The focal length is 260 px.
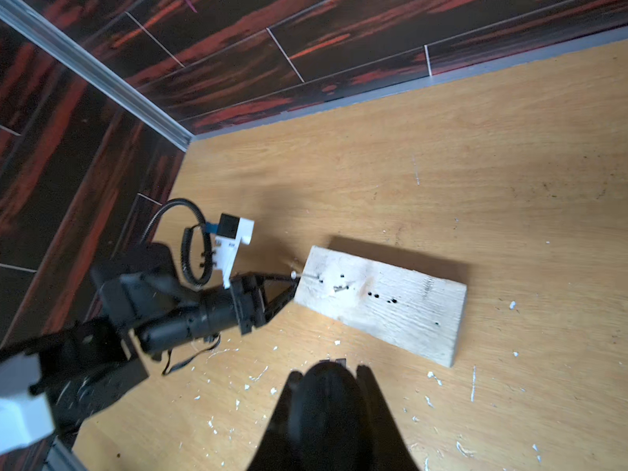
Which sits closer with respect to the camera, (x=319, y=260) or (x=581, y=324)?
(x=581, y=324)

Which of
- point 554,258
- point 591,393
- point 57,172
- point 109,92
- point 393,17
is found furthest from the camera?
point 109,92

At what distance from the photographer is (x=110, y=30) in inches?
19.97

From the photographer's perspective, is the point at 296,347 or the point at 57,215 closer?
the point at 296,347

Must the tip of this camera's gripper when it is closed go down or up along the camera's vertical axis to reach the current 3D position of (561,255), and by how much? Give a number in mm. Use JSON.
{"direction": "up", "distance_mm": 31}

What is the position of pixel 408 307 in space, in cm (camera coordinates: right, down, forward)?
(10.5, 7.4, 28.9)

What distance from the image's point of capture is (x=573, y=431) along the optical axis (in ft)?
0.741

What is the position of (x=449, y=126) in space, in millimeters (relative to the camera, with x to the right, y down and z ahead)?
(198, -149, 377)

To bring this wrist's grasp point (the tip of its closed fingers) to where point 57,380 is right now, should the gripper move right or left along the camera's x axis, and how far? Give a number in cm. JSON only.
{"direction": "left", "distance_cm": 23.5}

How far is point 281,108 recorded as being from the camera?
1.955ft

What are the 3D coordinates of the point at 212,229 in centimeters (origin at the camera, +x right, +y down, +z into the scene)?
(-13.5, -0.8, 35.7)

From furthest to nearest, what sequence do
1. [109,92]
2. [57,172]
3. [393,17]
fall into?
[109,92], [57,172], [393,17]

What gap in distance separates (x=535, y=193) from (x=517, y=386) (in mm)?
197

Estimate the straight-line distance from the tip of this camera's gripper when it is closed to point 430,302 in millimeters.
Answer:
221

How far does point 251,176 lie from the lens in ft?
1.860

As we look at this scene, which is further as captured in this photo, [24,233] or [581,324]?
[24,233]

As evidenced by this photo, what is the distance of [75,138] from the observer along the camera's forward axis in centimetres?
60.3

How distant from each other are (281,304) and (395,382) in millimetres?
166

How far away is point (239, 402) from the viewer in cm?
40.1

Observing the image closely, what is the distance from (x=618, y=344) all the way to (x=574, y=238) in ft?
0.315

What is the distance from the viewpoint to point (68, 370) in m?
0.255

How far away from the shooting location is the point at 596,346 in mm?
235

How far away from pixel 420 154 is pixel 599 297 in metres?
0.247

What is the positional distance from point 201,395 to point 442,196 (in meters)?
0.474

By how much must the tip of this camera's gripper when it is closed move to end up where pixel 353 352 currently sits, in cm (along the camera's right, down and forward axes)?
(4.8, 9.1, 24.7)

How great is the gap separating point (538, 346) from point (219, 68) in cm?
64.2

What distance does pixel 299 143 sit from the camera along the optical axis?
52.3 centimetres
